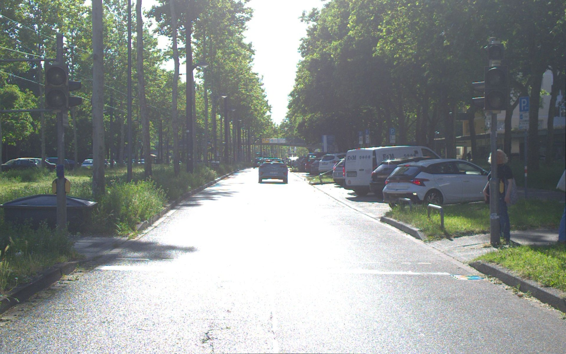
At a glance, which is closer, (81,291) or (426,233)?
(81,291)

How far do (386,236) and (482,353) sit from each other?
12.1 meters

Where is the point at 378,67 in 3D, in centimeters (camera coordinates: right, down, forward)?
(642, -686, 6623)

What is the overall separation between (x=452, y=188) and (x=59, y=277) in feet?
59.5

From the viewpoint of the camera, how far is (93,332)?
8697 mm

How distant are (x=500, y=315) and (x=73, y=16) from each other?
208 feet

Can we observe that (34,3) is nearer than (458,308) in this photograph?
No

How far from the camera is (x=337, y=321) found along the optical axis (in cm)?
952

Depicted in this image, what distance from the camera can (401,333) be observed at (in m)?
8.86

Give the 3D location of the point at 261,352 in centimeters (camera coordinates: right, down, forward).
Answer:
(-16, 141, 806)

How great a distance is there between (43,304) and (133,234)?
8928 mm

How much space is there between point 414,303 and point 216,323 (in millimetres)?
2526

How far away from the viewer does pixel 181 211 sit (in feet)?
88.5

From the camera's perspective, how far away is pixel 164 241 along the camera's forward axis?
17873 millimetres

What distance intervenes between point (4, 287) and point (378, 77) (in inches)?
2328

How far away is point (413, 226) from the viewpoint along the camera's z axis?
858 inches

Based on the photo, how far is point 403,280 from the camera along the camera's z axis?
42.0ft

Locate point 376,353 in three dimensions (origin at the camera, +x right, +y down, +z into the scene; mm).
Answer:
(754, 1414, 7998)

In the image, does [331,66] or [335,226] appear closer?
[335,226]

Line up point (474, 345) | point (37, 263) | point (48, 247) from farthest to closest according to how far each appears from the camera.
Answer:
1. point (48, 247)
2. point (37, 263)
3. point (474, 345)

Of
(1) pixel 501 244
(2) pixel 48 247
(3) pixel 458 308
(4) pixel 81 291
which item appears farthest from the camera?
(1) pixel 501 244

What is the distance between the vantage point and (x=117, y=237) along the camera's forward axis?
60.6 ft

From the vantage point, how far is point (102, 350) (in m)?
8.00
